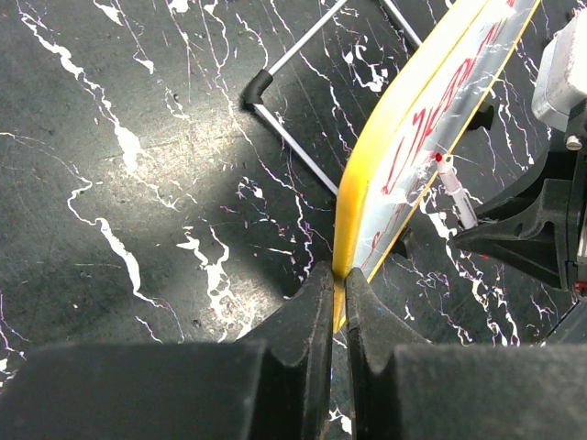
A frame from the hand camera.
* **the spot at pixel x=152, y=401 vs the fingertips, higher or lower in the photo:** lower
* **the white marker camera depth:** 0.241m
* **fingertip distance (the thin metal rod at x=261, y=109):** 0.169m
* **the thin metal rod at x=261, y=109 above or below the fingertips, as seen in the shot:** above
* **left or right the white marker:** right
